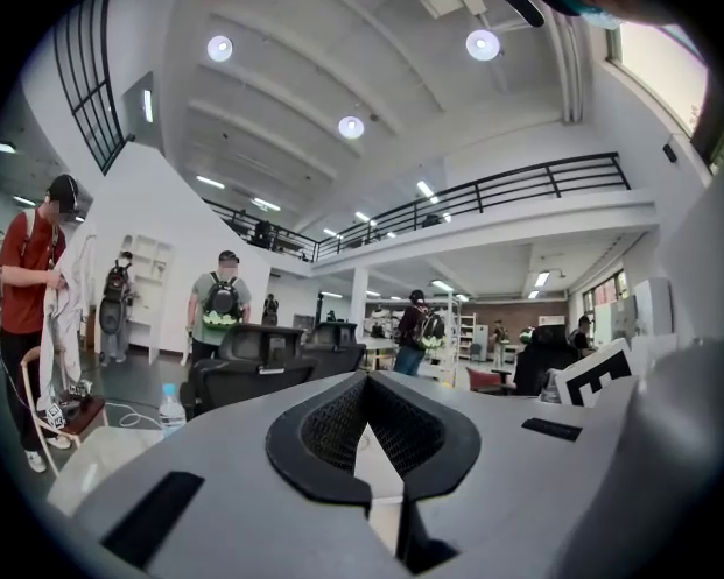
Quick one: depth of the point at (452, 283)?
A) 214 cm
B) 455 cm
C) 312 cm
=> B
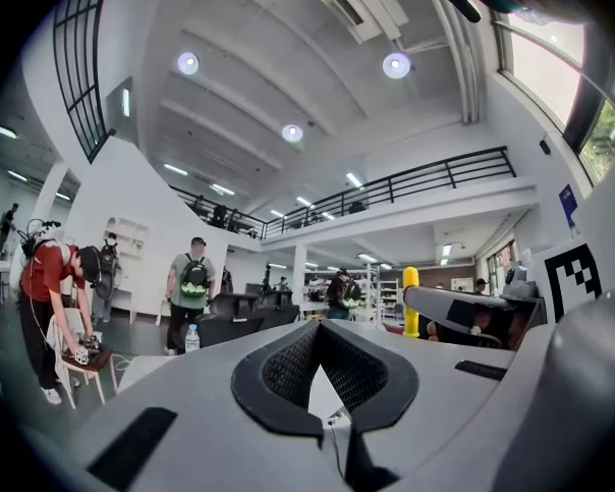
Quick one: depth of the point at (200, 241)?
A) 184 cm
B) 294 cm
=> A
